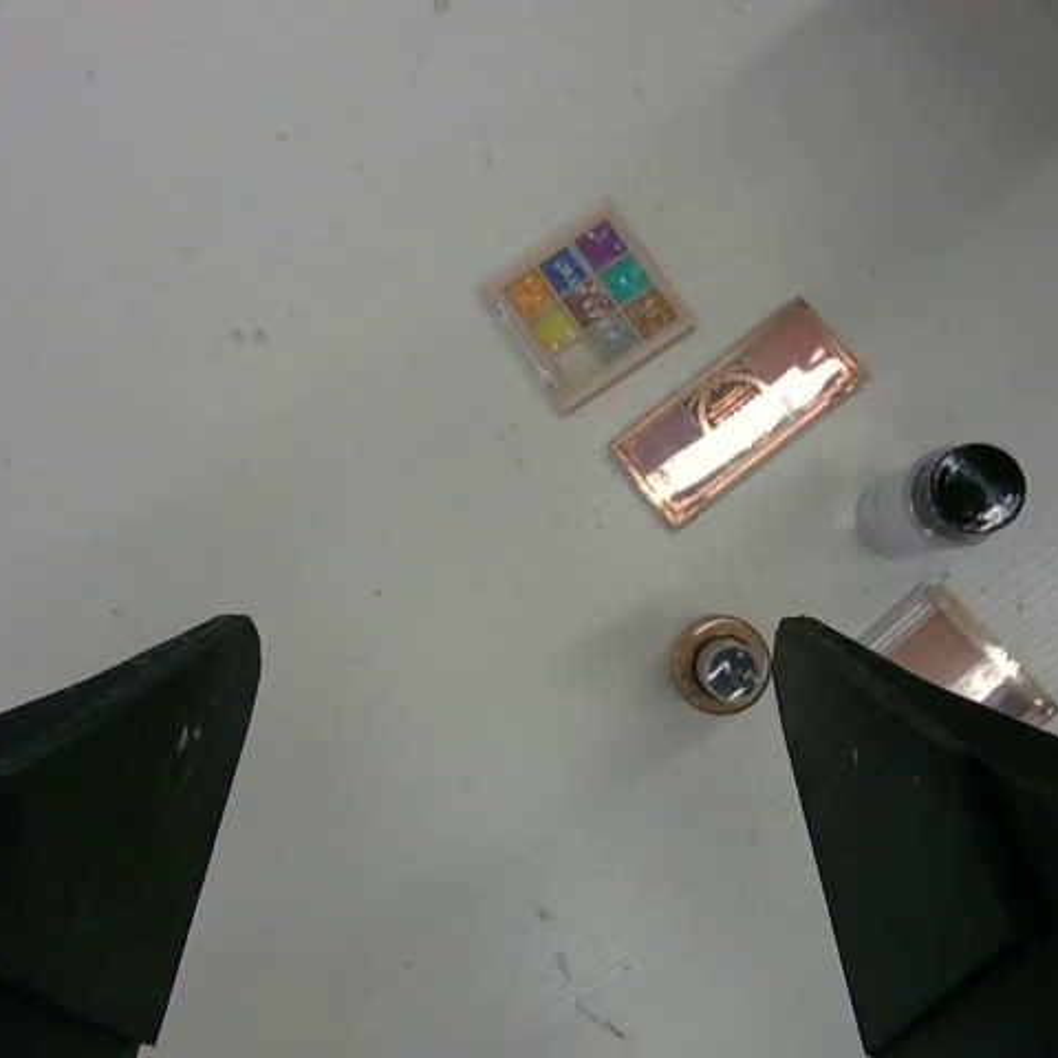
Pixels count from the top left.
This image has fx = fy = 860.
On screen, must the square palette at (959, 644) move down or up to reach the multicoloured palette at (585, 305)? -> Up.
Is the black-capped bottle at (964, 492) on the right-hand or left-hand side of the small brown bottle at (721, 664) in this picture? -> Right.
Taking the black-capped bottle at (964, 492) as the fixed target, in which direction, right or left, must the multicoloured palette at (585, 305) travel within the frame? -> Right.
